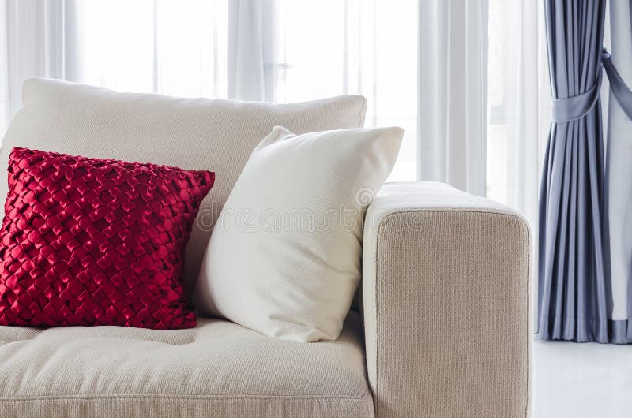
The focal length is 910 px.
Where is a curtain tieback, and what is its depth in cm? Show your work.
Pixel: (576, 103)
Edge pixels: (551, 121), (600, 87)
Size in the image = √((600 − 551)² + (121 − 87)²) = 60 px
Actual size ≈ 17.9 cm
Distance from the camera = focal length × actual size / size in the image = 910 × 17.9 / 60 = 271.5 cm
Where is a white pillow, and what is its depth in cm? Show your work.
Pixel: (295, 233)
Edge pixels: (245, 326), (354, 128)
Size in the image = √((354 − 245)² + (326 − 128)²) = 226 px
Actual size ≈ 43.2 cm
Distance from the camera = focal length × actual size / size in the image = 910 × 43.2 / 226 = 173.9 cm
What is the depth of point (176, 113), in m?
2.088
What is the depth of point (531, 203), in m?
2.863
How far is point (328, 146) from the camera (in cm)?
176.5
